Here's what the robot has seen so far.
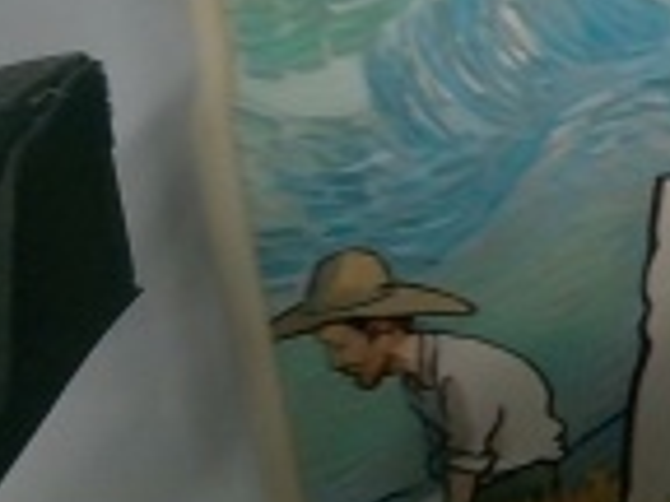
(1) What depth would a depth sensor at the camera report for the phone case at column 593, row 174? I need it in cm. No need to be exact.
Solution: Approx. 9 centimeters.
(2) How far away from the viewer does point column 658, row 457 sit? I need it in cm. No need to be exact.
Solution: Approx. 10 centimeters.
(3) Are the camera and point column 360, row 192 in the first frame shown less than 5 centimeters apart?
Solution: No.
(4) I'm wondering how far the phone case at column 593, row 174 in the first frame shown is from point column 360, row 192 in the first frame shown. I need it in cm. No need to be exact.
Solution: Approx. 2 centimeters.
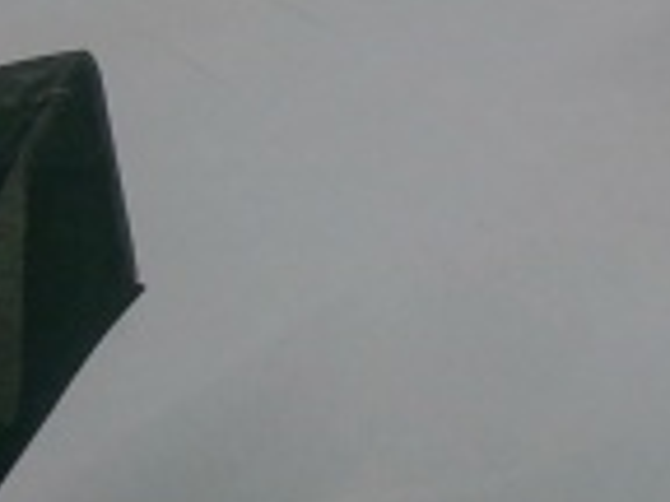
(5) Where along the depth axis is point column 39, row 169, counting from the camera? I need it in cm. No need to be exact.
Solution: Approx. 8 centimeters.
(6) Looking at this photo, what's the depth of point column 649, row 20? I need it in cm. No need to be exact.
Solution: Approx. 24 centimeters.
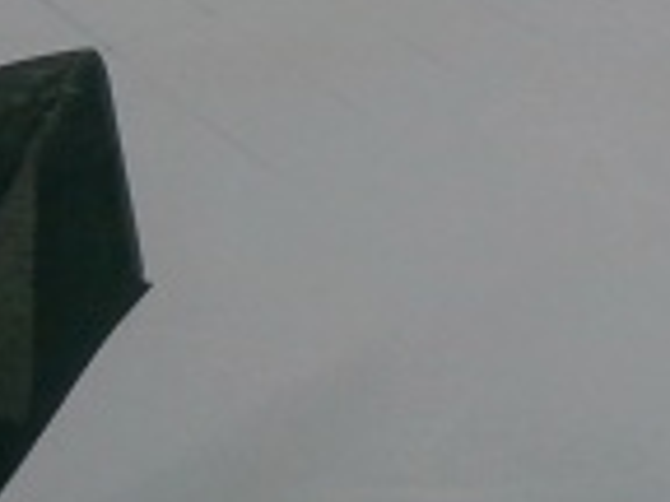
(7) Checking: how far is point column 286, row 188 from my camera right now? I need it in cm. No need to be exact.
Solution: Approx. 24 centimeters.
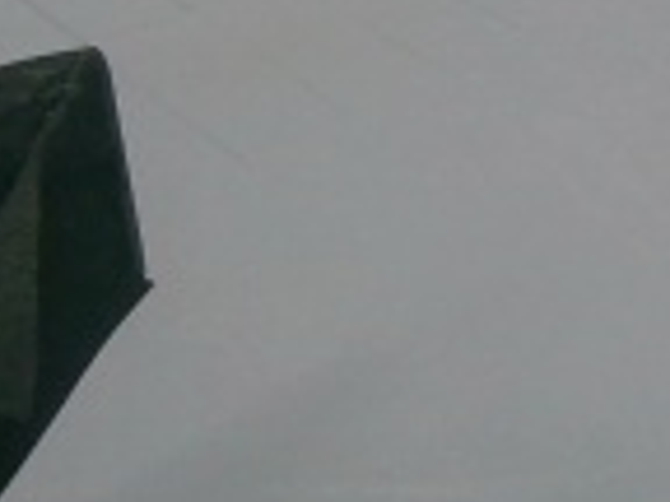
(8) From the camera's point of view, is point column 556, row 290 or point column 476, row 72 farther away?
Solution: Point column 476, row 72.
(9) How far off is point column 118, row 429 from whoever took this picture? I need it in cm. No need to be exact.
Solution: Approx. 19 centimeters.
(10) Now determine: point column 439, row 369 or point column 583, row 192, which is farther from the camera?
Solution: Point column 583, row 192.
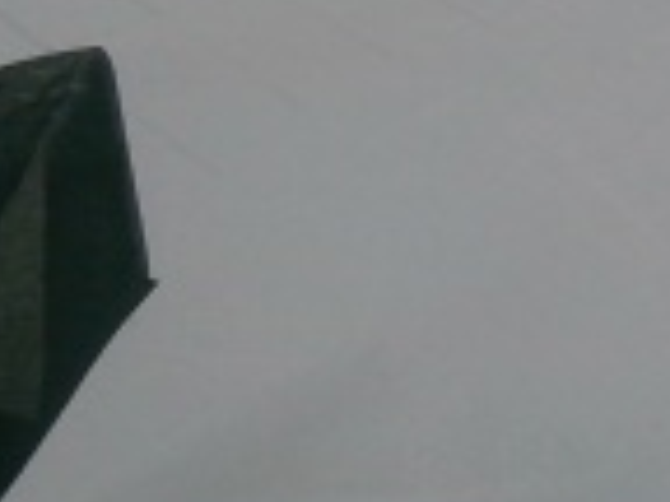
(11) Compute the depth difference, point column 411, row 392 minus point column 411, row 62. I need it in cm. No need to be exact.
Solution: Approx. -8 centimeters.
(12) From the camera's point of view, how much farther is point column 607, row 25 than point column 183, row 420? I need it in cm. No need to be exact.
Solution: Approx. 9 centimeters.
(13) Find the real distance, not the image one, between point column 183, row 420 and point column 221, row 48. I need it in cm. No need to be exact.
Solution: Approx. 12 centimeters.
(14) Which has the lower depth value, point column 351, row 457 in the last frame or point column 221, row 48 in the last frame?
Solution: Point column 351, row 457 in the last frame.
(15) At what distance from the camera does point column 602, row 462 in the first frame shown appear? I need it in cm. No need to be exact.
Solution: Approx. 10 centimeters.
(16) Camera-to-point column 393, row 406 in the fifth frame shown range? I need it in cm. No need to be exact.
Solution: Approx. 18 centimeters.
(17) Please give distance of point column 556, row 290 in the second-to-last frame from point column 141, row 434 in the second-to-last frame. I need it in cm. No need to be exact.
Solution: Approx. 8 centimeters.
